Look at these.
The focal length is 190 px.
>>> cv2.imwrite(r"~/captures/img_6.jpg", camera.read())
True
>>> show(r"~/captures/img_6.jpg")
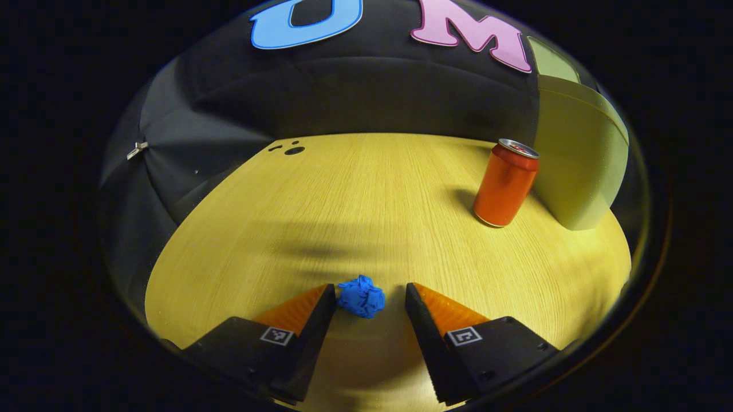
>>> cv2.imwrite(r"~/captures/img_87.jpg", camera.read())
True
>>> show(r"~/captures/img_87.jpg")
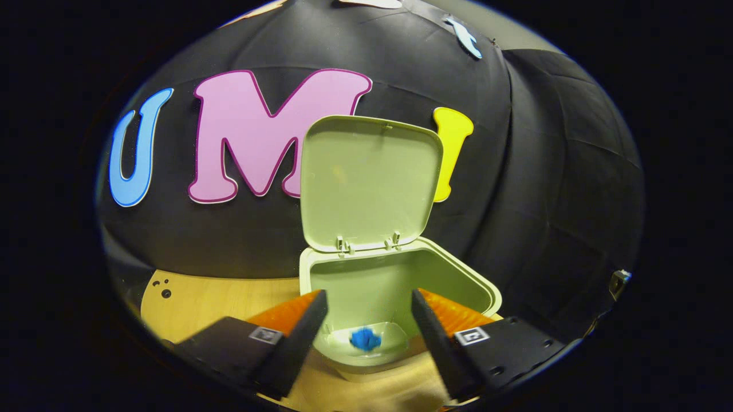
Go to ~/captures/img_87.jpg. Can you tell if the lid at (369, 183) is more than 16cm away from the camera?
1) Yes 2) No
1
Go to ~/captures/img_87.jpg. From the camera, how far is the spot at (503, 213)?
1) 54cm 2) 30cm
1
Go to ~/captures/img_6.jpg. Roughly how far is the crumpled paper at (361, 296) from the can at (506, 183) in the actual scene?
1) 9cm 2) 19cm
2
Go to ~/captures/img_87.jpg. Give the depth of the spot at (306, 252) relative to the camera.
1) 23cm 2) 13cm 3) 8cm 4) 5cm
1
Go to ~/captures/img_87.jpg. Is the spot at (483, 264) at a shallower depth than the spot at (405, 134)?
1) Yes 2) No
2
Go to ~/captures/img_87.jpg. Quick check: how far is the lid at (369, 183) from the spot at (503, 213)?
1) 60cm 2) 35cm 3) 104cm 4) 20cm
1
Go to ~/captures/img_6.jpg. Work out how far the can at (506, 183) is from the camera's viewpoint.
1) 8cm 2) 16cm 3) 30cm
2
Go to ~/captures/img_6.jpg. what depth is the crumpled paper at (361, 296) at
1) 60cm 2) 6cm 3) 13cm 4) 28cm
3
